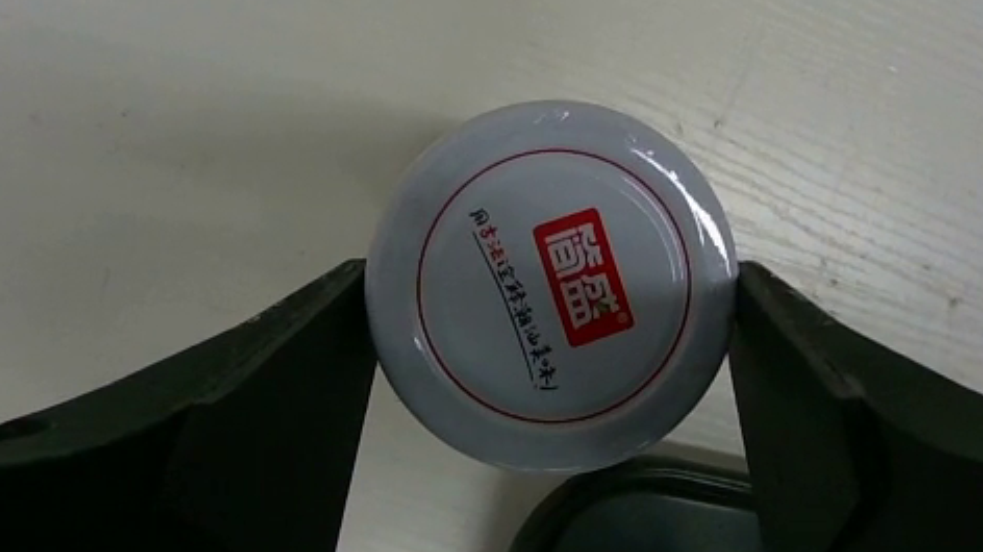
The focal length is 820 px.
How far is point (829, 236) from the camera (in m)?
0.240
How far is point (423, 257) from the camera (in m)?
0.129
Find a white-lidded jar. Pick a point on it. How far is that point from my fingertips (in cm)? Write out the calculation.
Where the fingertips would meet: pixel (552, 281), depth ≈ 14.9 cm
White-lidded jar: pixel (555, 257), depth ≈ 13.0 cm
Ahead = object depth − fingertip depth = 13.0 − 14.9 = -1.9 cm
Right of the fingertips ≈ 0.1 cm
Down from the fingertips ≈ -0.6 cm
Total distance = √(ahead² + right² + down²) = √((-1.9)² + 0.1² + (-0.6)²) = 2.0 cm
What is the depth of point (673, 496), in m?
0.231
